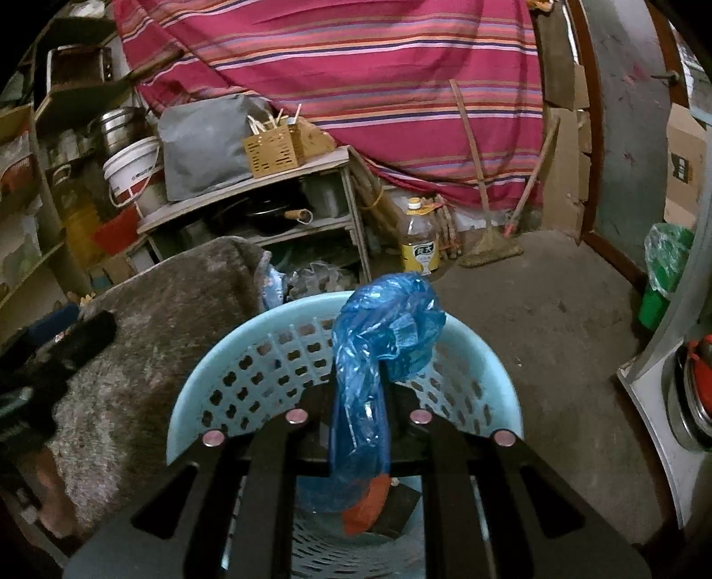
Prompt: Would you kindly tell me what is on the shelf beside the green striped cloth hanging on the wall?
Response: The striped cloth hanging on the wall is actually mostly pink-red, not green, and the shelf beside it holds a grey covered item and a small yellowish basket.

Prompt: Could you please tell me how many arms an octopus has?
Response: Eight

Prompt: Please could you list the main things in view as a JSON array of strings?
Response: ["light blue basket", "blue plastic bag", "striped cloth", "broom", "bottle with yellow liquid", "white bucket", "small yellowish basket", "wooden shelf", "metal pots", "cardboard box", "door", "black gripper"]

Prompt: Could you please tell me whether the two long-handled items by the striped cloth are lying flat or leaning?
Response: Leaning upright

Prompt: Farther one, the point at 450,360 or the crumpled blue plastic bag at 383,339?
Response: The point at 450,360.

